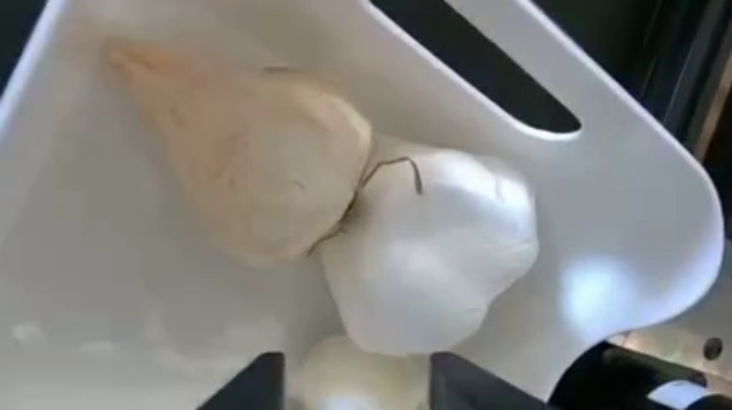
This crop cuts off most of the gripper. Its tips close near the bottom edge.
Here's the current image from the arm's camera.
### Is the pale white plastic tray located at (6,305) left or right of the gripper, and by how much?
Left 89 mm

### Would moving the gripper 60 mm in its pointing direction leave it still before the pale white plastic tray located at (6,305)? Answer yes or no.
No

